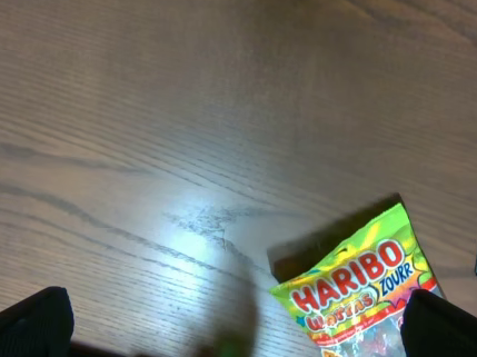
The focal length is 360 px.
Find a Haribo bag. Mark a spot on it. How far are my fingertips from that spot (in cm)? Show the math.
Where the fingertips would meet: pixel (229, 307), depth ≈ 9.5 cm
Haribo bag: pixel (346, 299), depth ≈ 32.3 cm
Forward = object depth - fingertip depth = 32.3 - 9.5 = 22.8 cm
Right of the fingertips ≈ 10.2 cm
Down from the fingertips ≈ 7.4 cm
Total distance = √(forward² + right² + down²) = √(22.8² + 10.2² + 7.4²) = 26.1 cm
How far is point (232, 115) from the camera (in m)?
0.326
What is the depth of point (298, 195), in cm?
33.7
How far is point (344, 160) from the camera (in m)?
0.328
